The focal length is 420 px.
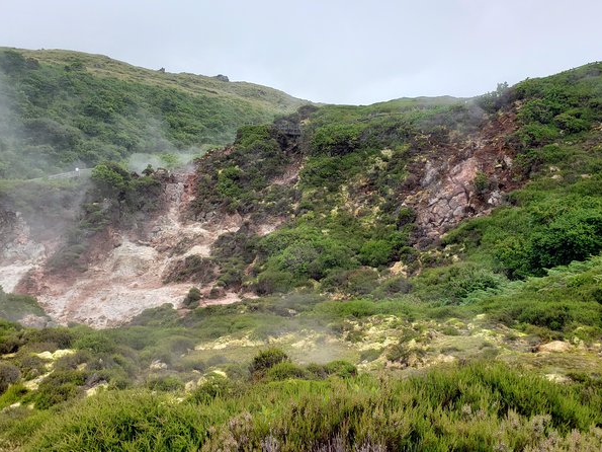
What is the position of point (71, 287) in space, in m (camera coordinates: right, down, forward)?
(-14.15, 3.77, 25.19)

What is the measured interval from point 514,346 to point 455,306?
4.75m

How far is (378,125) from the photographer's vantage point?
34.4 meters

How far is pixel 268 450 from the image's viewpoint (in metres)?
3.52

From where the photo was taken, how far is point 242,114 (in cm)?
7671

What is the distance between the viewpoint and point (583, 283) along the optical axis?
39.9 feet

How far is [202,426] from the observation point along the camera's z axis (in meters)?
4.56

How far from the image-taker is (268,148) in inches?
1475

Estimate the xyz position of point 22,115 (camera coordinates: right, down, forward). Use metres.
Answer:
(-34.43, -13.71, 50.41)

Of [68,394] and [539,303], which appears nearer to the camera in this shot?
[68,394]

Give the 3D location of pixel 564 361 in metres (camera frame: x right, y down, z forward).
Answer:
(4.69, 2.41, 7.56)

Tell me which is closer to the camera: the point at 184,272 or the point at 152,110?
the point at 184,272

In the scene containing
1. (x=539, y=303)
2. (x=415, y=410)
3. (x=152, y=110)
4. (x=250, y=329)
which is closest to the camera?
(x=415, y=410)

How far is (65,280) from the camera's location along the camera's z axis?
25.7 m

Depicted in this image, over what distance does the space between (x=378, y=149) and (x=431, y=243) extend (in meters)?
12.2

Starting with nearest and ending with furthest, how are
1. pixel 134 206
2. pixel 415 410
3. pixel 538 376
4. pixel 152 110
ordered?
pixel 415 410 < pixel 538 376 < pixel 134 206 < pixel 152 110

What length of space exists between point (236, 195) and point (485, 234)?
1990 centimetres

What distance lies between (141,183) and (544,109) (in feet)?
96.8

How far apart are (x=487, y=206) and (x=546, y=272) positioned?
310 inches

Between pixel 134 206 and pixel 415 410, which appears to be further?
pixel 134 206

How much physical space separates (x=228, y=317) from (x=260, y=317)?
170 cm

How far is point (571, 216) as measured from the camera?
53.3ft

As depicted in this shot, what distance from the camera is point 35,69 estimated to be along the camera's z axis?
200 feet
